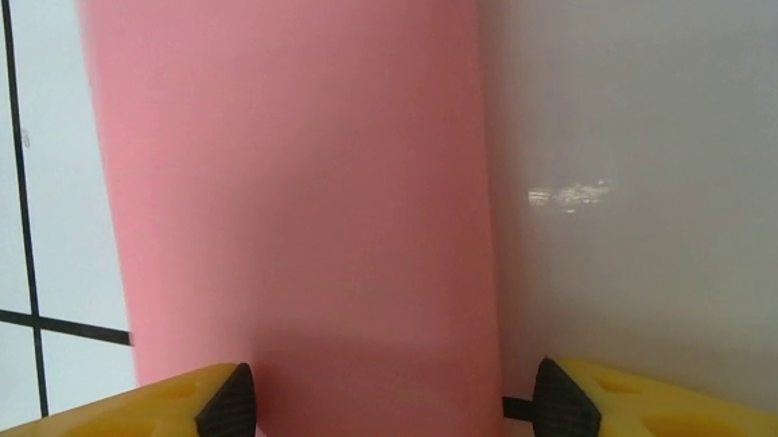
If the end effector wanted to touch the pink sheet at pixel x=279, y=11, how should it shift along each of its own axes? Left by 0.9 in; up by 2.3 in; forward by 1.4 in.
